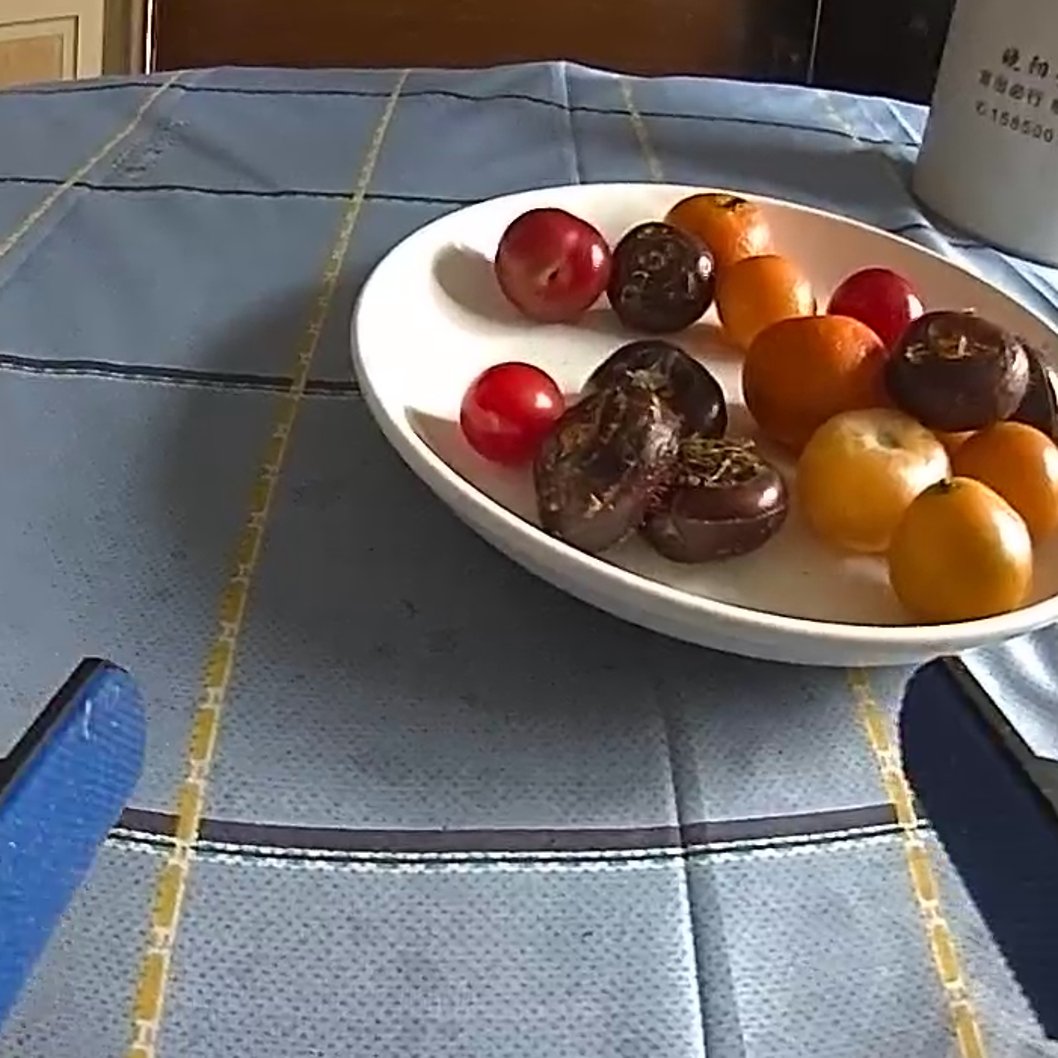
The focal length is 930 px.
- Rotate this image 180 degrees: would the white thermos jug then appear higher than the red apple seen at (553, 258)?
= no
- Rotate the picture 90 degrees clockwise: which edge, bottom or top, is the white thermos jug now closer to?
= bottom
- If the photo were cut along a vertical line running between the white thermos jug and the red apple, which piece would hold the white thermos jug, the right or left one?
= right
